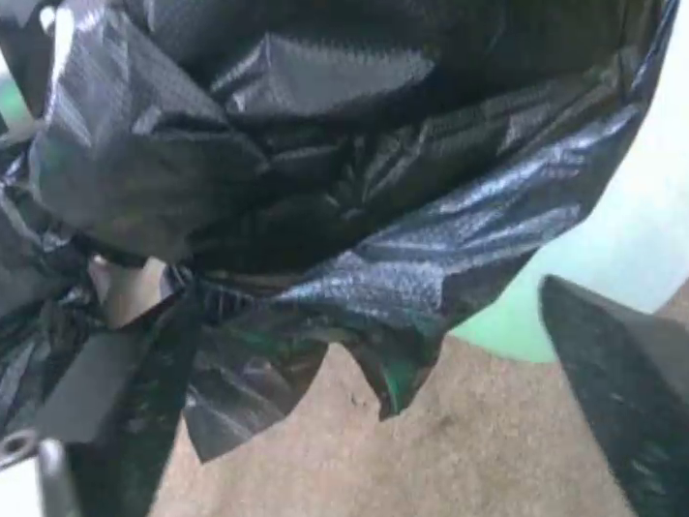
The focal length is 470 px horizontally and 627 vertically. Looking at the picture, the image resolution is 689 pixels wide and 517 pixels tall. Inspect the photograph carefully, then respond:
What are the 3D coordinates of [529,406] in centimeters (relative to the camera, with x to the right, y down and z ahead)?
(18.6, 11.2, 47.5)

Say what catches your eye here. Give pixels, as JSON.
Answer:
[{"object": "round cream-white plastic trash bin", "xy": [687, 186]}]

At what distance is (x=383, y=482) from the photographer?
51.8 centimetres

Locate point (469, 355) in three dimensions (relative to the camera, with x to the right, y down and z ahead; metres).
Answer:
(0.140, 0.082, 0.530)

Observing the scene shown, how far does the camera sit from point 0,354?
2.665ft

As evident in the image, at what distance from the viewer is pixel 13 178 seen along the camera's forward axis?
37.29 inches

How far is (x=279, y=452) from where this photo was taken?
2.002 feet

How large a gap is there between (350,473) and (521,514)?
19.3 cm

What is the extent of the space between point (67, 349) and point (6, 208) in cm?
27.3

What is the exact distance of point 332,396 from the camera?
0.610 meters

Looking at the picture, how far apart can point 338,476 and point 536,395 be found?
23.3 cm

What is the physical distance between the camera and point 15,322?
2.723 feet

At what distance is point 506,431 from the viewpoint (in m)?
0.474

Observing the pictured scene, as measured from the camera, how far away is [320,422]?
59.7cm

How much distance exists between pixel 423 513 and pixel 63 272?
0.795 metres
